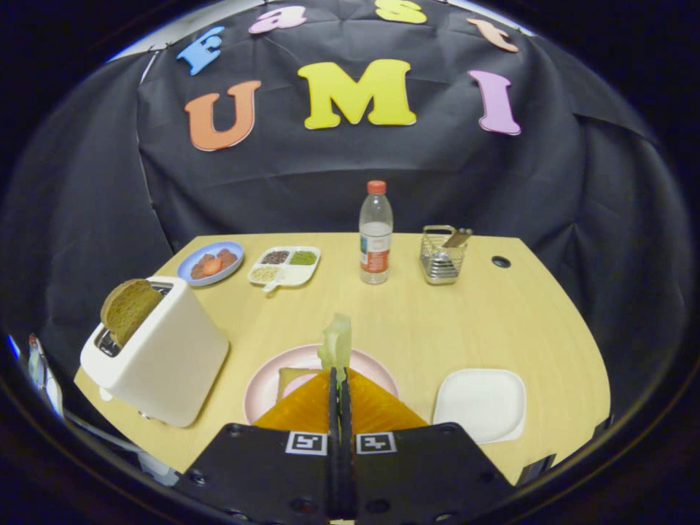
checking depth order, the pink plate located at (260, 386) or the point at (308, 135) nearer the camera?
That would be the pink plate located at (260, 386).
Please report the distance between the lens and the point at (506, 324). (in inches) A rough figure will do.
Around 14 inches.
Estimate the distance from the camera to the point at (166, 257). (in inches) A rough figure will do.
33 inches or so.
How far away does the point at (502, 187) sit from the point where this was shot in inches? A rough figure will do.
That's 27 inches.
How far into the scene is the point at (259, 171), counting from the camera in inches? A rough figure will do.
29 inches or so.
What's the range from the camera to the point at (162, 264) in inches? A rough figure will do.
It's roughly 32 inches from the lens.
